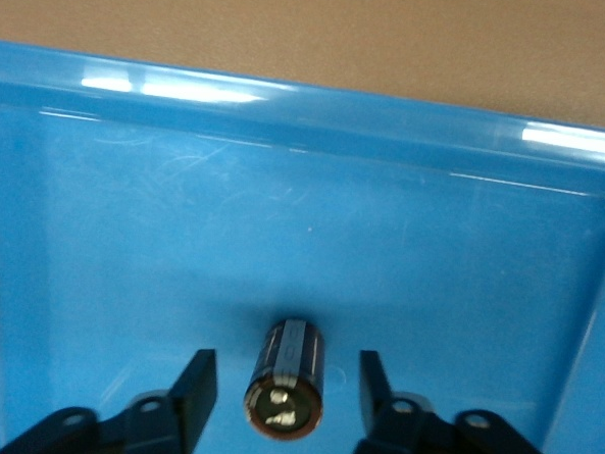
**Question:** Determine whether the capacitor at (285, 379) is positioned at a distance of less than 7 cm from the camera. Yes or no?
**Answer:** No

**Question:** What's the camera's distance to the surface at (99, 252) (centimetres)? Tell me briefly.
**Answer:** Somewhere near 18.7 cm.

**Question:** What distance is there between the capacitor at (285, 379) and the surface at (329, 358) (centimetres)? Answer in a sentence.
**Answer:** They're about 5.3 cm apart.

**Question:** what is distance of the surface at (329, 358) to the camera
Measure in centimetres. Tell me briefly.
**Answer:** Roughly 19.2 cm.

